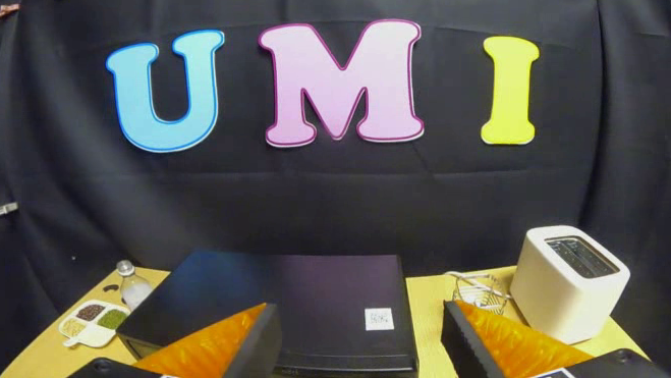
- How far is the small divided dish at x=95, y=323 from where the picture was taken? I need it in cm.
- 49.2 centimetres.
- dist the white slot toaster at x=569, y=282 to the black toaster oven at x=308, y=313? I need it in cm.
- 34.3 centimetres.
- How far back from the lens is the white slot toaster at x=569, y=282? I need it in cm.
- 35.3 centimetres.
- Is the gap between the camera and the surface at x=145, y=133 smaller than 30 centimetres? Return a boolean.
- False
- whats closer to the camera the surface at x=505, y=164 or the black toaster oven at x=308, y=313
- The black toaster oven at x=308, y=313.
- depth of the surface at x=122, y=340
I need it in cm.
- 28.5 centimetres.
